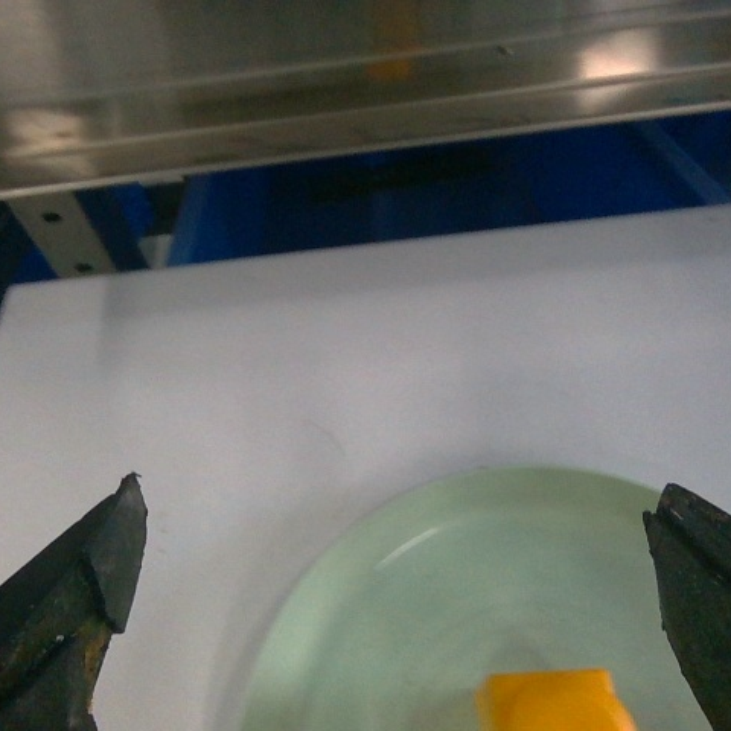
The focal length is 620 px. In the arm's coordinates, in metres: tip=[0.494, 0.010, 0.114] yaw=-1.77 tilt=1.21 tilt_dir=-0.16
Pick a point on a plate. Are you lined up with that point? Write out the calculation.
Plate: at (446, 577)
Going straight down, the gripper lands at: (411, 679)
Offset right in the image ≈ 0.014 m
Offset up in the image ≈ 0.029 m
Image right, in the arm's axes = (cos(yaw), sin(yaw)) = (cos(-1.77), sin(-1.77)) = (-0.198, -0.980)
Image up, in the arm's axes = (-sin(yaw), cos(yaw)) = (0.980, -0.198)
Move = offset right * image right + offset up * image up = 0.014 * (-0.198, -0.980) + 0.029 * (0.980, -0.198) = (0.026, -0.019) m
Goal = tip + move = (0.494, 0.010) + (0.026, -0.019) = (0.520, -0.009) m
Distance to move = sqrt(0.026^2 + (-0.019)^2) = 0.032 m
Lined up (within 0.02 m)? 0.032 >= 0.02, so no
